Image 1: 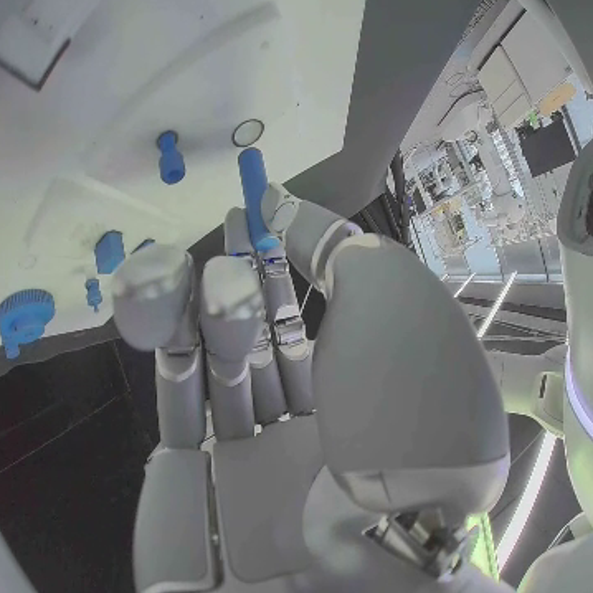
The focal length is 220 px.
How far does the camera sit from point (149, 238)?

Looks like 169 mm.

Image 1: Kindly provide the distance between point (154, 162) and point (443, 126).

Best guess: 3120 mm.

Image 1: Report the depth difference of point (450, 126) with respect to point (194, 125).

Close to 1841 mm.

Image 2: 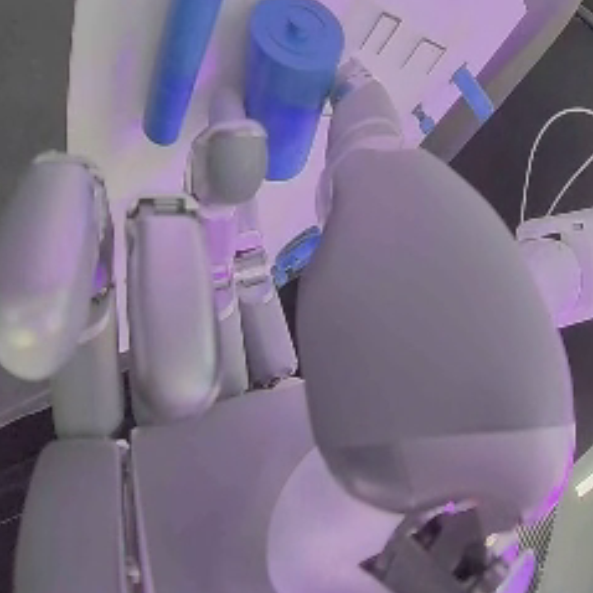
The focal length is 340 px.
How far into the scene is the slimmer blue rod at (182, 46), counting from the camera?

About 78 mm.

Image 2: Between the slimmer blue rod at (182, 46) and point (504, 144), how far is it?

I get 786 mm.

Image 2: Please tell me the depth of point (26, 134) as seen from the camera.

It's roughly 86 mm from the lens.

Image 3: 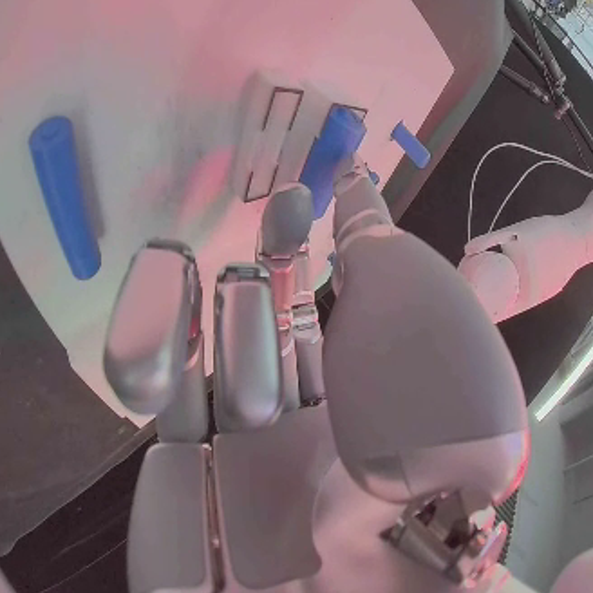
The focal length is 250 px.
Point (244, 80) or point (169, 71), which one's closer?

Should be point (169, 71).

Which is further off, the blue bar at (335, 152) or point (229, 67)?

Farther: the blue bar at (335, 152)

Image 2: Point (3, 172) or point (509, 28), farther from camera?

That's point (509, 28).

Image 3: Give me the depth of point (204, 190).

Close to 115 mm.

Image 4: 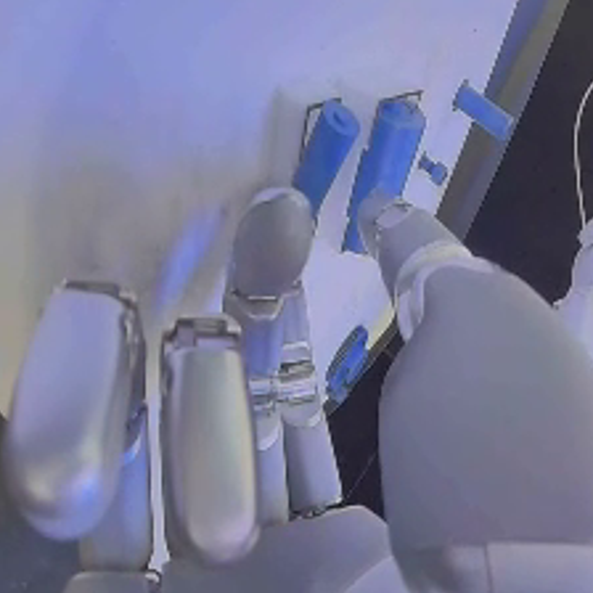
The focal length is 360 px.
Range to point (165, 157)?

Roughly 94 mm from the viewpoint.

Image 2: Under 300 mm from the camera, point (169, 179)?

Yes.

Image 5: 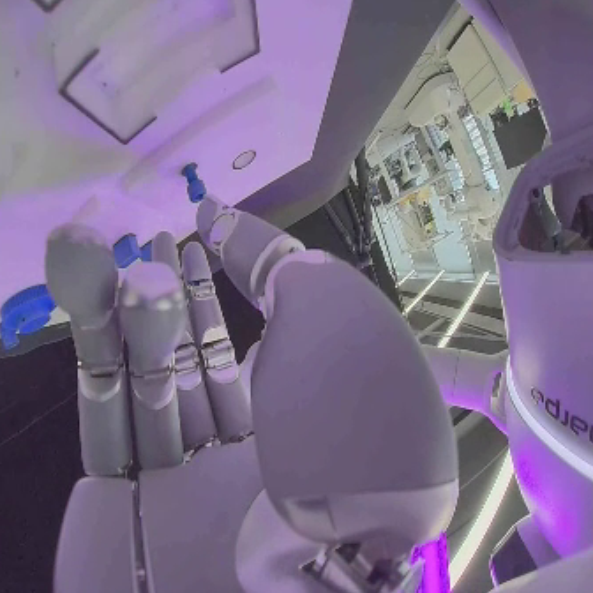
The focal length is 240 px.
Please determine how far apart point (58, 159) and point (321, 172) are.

Approximately 359 mm.

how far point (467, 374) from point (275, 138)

Around 466 mm.

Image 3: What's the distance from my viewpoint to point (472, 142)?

Looks like 502 mm.

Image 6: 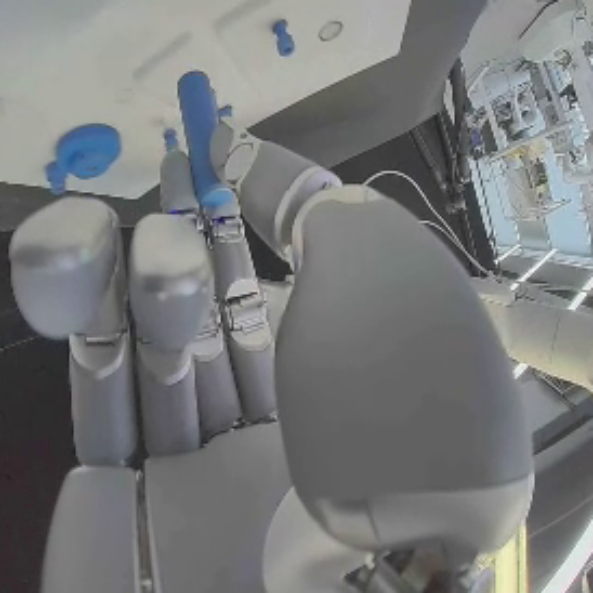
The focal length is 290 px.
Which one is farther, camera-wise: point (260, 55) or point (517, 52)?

Point (517, 52), I'd say.

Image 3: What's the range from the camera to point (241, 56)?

It's 77 mm away.

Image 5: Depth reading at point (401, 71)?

Around 193 mm.

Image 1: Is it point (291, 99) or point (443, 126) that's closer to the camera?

Point (291, 99) is the nearer one.

